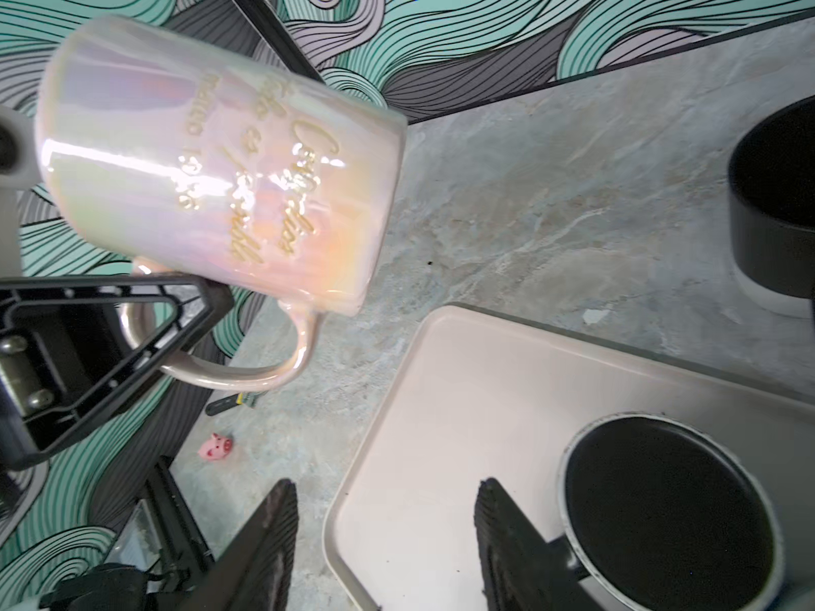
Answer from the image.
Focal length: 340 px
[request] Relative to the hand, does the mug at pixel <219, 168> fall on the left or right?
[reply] left
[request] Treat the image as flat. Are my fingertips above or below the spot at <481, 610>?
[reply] above
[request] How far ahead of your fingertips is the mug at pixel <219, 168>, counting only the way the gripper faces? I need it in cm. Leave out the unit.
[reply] 5.6
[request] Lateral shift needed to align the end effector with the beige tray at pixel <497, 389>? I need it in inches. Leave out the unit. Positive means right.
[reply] 4.2
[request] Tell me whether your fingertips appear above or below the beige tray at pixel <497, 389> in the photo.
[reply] below
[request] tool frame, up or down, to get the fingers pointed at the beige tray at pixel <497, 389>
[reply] down
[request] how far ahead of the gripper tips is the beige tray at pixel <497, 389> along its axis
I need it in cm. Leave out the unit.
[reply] 18.8
